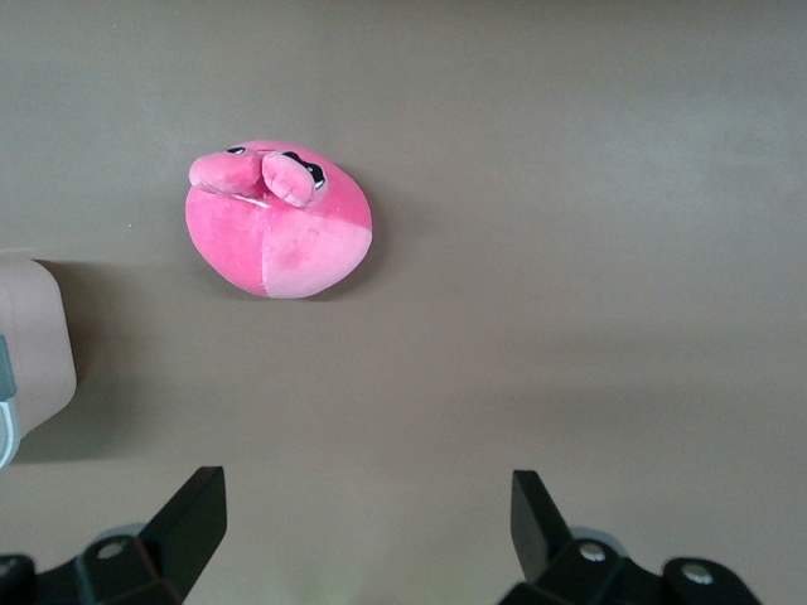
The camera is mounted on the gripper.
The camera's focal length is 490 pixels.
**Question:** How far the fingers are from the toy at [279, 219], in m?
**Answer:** Estimated at 0.325 m.

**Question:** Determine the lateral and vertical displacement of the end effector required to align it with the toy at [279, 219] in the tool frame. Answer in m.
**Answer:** It's 0.101 m to the left and 0.103 m up.

